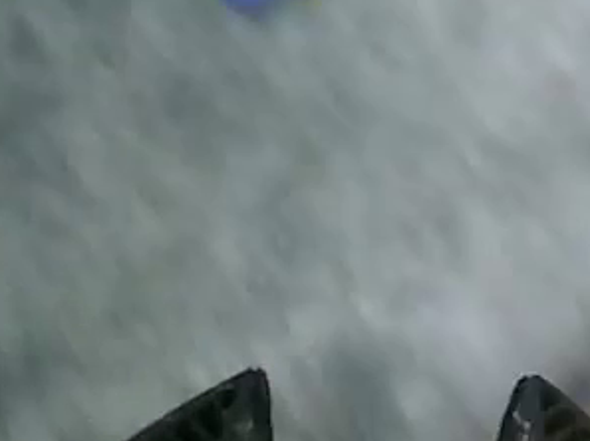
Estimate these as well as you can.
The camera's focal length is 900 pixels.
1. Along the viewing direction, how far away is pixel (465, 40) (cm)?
15.9
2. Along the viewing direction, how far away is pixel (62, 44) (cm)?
15.6
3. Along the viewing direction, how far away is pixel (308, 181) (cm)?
16.0
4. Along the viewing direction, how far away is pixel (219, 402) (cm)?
11.8
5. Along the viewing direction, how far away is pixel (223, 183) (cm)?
15.9
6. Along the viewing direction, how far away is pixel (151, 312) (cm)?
15.9
